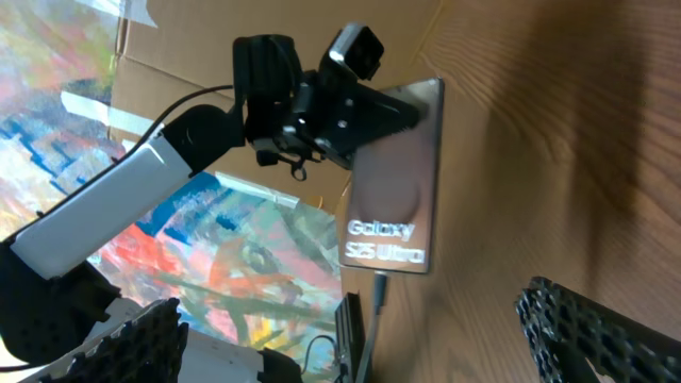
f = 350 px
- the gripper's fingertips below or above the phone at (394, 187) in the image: Below.
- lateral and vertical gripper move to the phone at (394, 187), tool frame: Right by 1.7in; down by 1.6in.
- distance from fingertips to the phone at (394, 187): 7.4in.
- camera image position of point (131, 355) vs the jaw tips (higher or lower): Lower.
